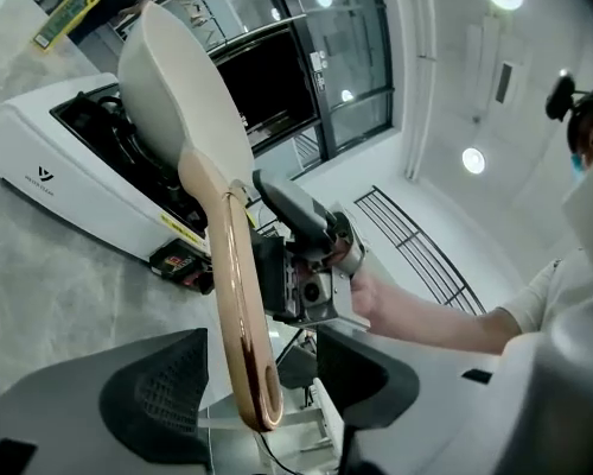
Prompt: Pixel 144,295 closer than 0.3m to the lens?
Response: yes

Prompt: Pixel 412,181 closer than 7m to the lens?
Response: yes

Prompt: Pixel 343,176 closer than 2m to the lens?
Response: no

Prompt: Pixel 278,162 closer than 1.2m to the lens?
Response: no

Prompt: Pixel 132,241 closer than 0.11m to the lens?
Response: no

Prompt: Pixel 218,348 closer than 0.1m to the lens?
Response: no

